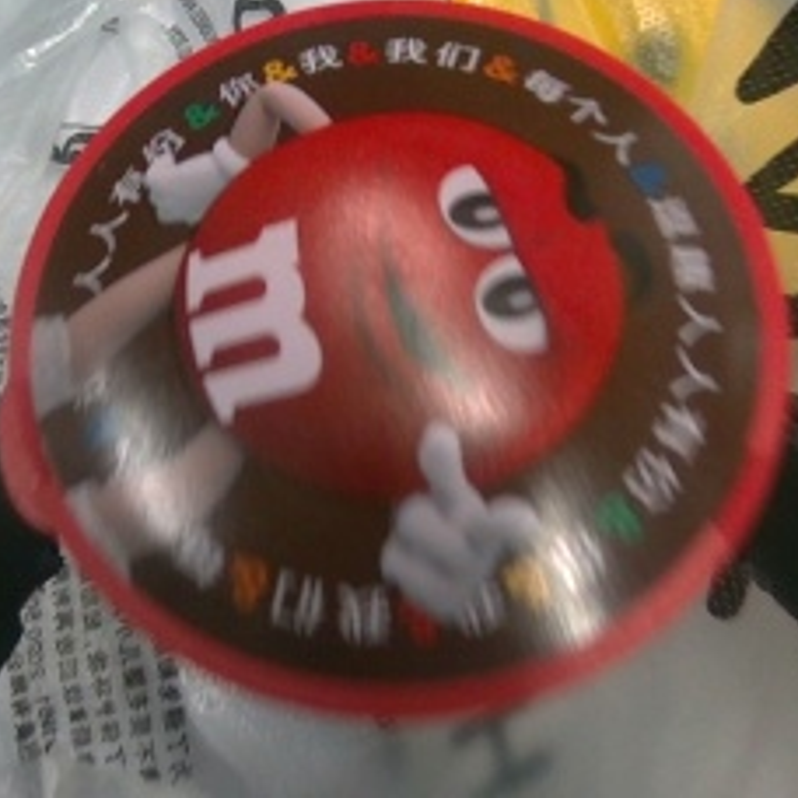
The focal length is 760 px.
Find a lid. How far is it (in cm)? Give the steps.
Location: (393, 411)
Endpoints: (15, 308), (782, 407)
Size in the image = sqrt((782 - 15)**2 + (407 - 308)**2) = 773 px
Actual size ~ 6.1 cm
Distance from the camera = focal length * actual size / size in the image = 760 * 6.1 / 773 = 6.0 cm
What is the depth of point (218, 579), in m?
0.056
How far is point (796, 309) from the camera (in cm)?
10.0
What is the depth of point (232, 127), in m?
0.068
